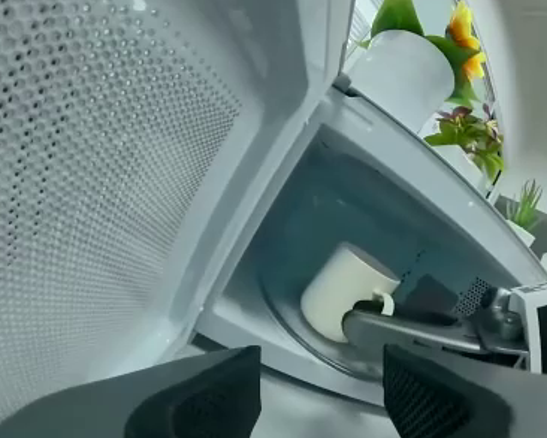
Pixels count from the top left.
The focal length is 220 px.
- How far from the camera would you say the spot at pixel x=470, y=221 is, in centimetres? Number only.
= 14.7
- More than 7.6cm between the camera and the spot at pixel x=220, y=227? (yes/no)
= Yes.
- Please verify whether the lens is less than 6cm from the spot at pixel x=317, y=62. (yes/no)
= No.
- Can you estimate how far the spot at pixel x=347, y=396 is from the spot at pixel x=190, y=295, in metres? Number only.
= 0.210
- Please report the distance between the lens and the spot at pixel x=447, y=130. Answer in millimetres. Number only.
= 236
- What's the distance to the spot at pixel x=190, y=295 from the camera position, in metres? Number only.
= 0.136
